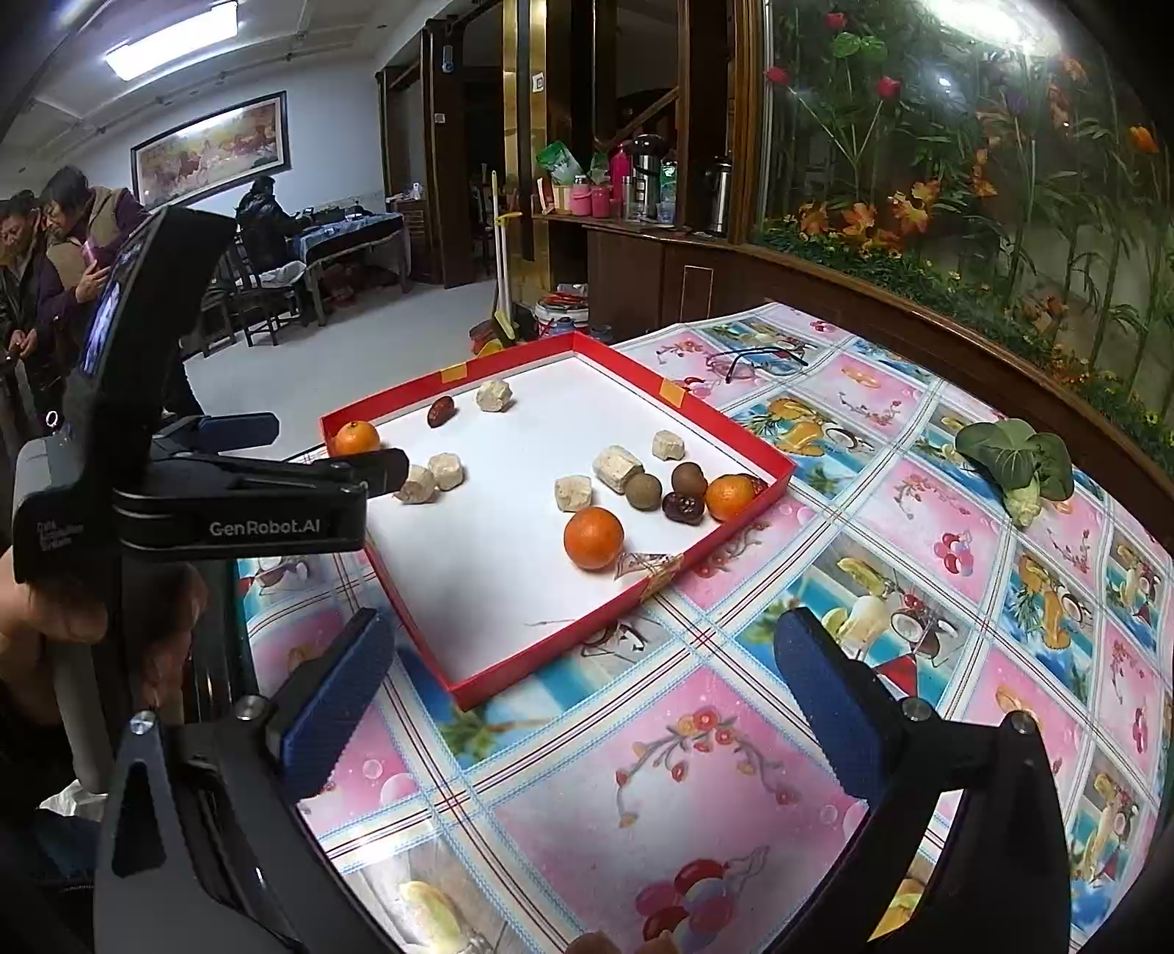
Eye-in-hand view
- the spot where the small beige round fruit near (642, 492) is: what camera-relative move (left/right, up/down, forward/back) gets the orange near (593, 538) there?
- right by 3.1 cm, up by 2.3 cm and forward by 4.3 cm
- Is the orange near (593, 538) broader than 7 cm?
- no
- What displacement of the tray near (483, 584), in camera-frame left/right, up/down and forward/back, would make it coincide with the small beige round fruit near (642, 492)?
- right by 9.1 cm, up by 5.0 cm and forward by 3.7 cm
